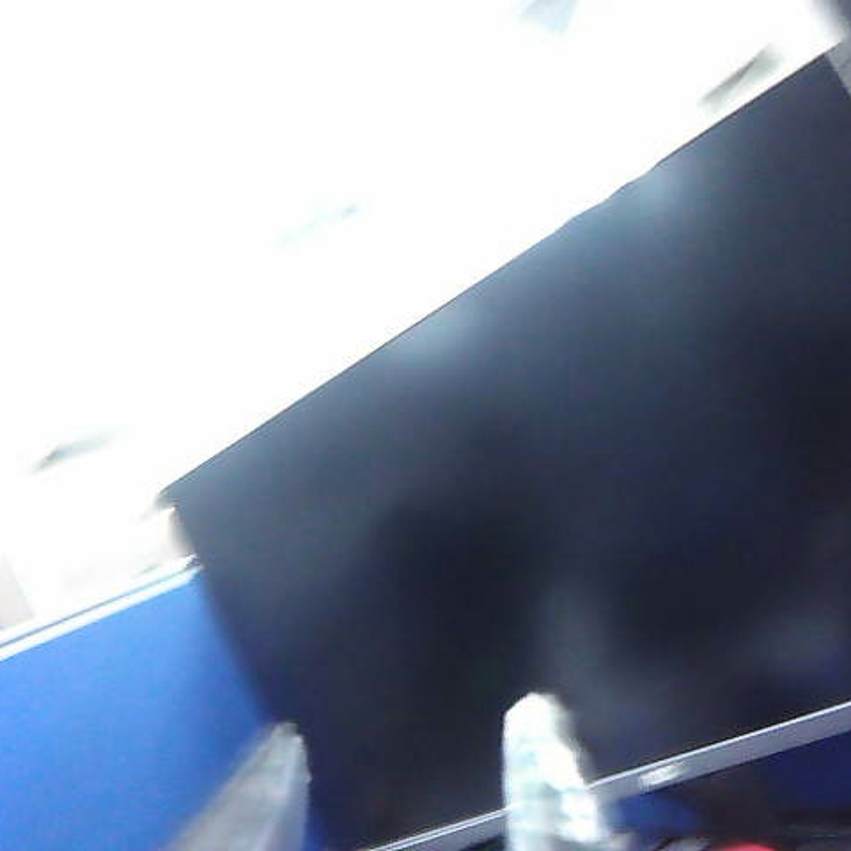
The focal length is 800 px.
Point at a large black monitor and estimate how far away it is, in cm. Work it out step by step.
Position in the image: (692, 479)
Edge pixels: (476, 286), (760, 728)
Span in the image = sqrt((760 - 476)^2 + (728 - 286)^2) = 525 px
Real span ≈ 34.7 cm
Depth = focal length * real span / span in the image = 800 * 34.7 / 525 = 52.9 cm
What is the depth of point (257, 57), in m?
1.71
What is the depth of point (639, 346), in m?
0.52
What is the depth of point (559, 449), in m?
0.56
